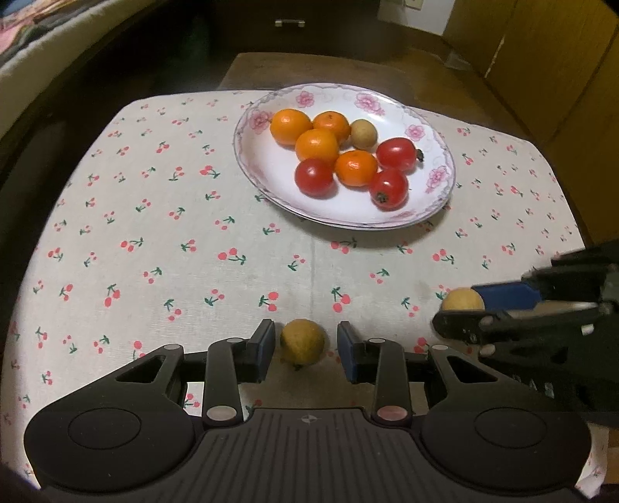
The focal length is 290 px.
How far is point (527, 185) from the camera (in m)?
0.27
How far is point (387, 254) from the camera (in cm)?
21.0
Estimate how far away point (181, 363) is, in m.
0.09
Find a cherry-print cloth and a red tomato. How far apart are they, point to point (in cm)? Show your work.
Cherry-print cloth: pixel (159, 245), depth ≈ 19.4 cm
Red tomato: pixel (390, 184), depth ≈ 20.1 cm
Offset in the image plane ≈ 17.5 cm
Depth offset = 20.1 - 19.4 = 0.7 cm
Straight-line distance = √(offset in the image plane² + depth offset²) = √(17.5² + 0.7²) = 17.5 cm
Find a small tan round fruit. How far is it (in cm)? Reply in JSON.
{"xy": [301, 339], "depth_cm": 14.8}
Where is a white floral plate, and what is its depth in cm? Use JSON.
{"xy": [269, 165], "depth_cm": 22.4}
